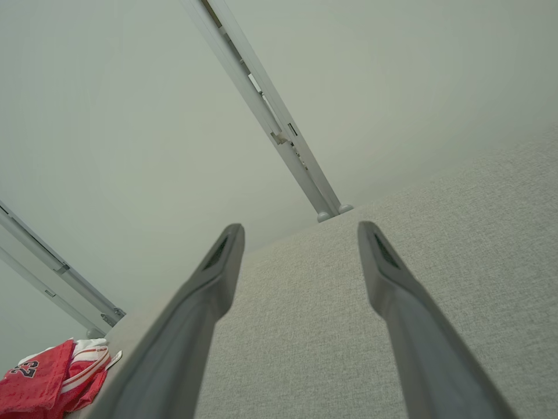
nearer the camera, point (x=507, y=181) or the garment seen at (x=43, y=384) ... Point (x=507, y=181)
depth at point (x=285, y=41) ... 60.8 cm
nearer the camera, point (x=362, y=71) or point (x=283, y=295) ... Point (x=283, y=295)
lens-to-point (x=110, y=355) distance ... 53.4 cm
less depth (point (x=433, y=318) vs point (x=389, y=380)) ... Point (x=433, y=318)
